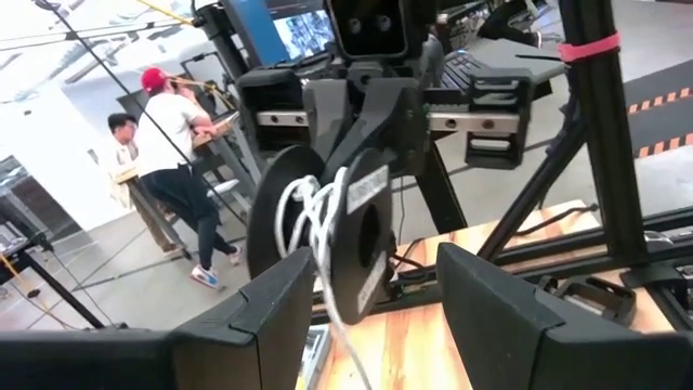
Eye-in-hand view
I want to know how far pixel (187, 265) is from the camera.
10.9ft
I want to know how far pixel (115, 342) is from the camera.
0.1ft
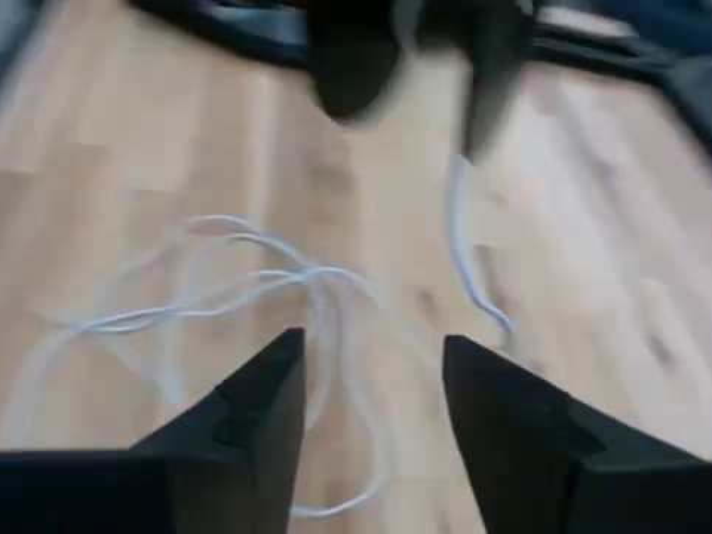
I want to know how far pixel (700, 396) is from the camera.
1.2ft
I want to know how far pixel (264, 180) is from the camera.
1.2ft
